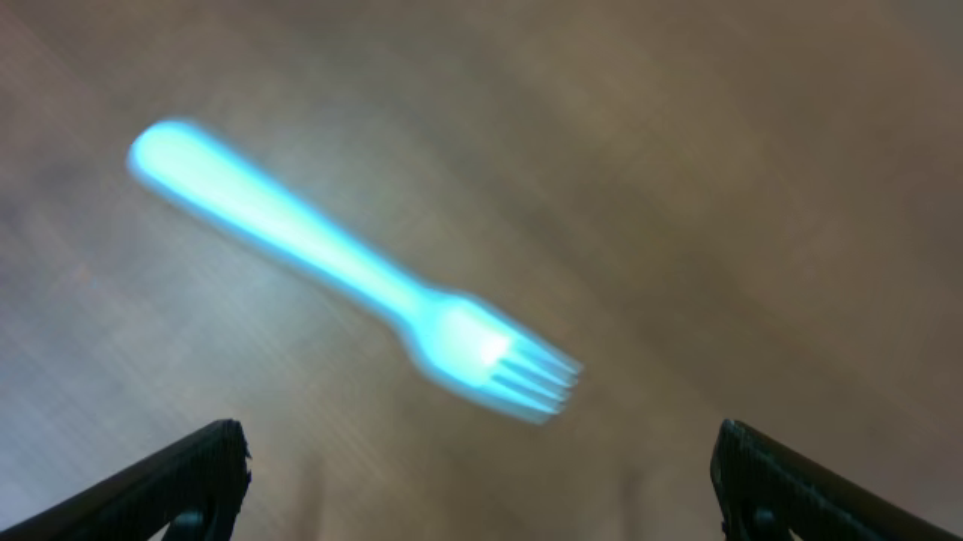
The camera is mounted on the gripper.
**Question:** State the distance between the gripper fingertips and the white plastic fork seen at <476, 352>. Answer in millimeters. Reply in plain English.
**Answer:** Distance from the claw tips to the white plastic fork is estimated at 76 millimetres.

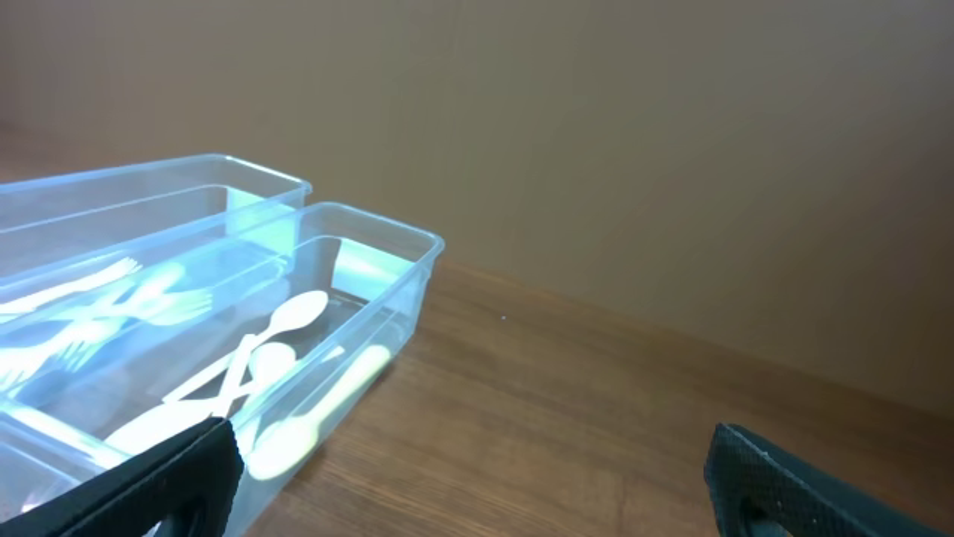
**Question:** State the distance between the gripper fingertips and the white spoon seen at <286, 445>. Answer in millimeters. Reply in plain English.
**Answer:** Distance from the claw tips to the white spoon seen at <286, 445> is estimated at 214 millimetres.

